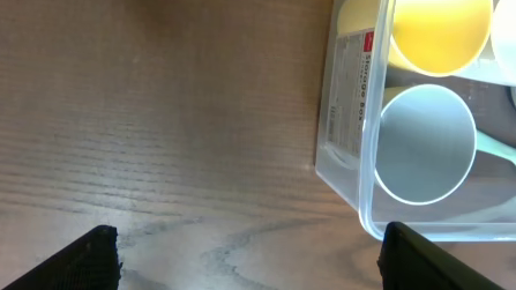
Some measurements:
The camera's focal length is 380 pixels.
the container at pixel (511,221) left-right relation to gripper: right
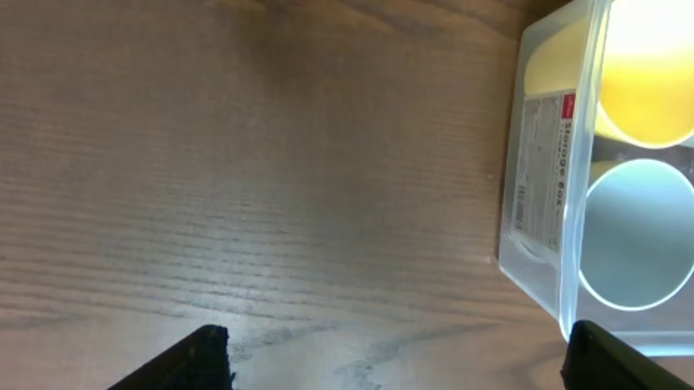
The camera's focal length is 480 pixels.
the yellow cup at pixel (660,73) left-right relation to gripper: right
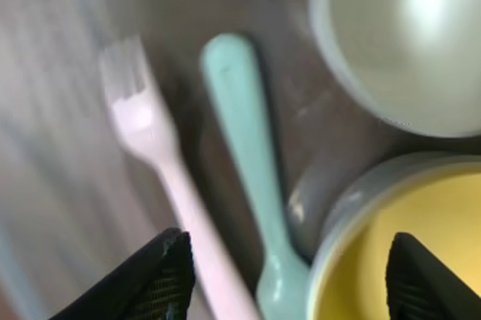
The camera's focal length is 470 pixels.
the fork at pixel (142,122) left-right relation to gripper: left
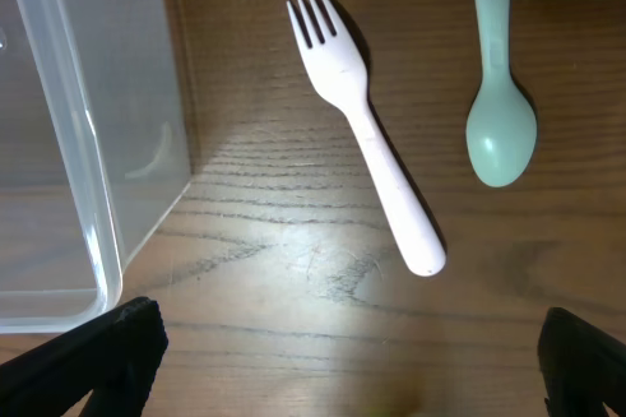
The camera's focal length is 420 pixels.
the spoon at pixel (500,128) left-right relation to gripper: right
